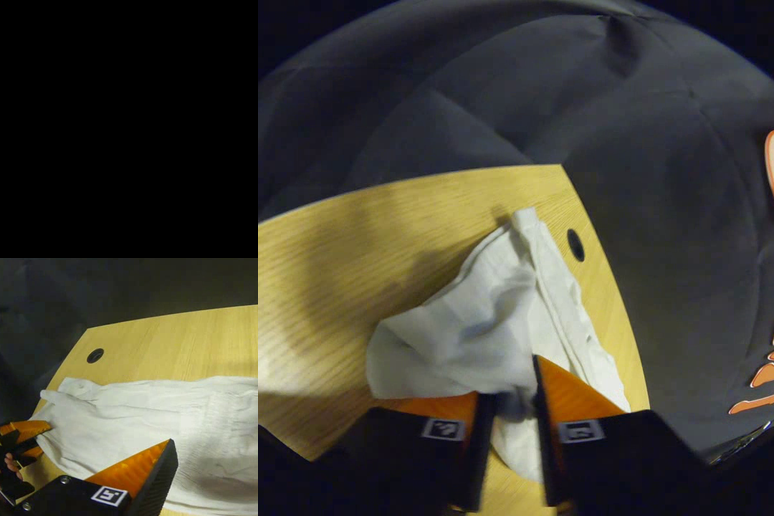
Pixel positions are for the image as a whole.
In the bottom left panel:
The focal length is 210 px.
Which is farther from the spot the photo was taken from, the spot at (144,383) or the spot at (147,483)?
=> The spot at (144,383)
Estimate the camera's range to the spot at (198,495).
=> ~225 mm
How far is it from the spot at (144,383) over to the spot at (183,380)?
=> ~74 mm
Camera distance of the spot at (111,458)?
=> ~331 mm
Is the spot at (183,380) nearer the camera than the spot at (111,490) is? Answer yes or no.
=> No
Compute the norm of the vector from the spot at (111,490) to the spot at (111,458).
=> ~249 mm
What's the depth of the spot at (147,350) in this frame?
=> ~479 mm
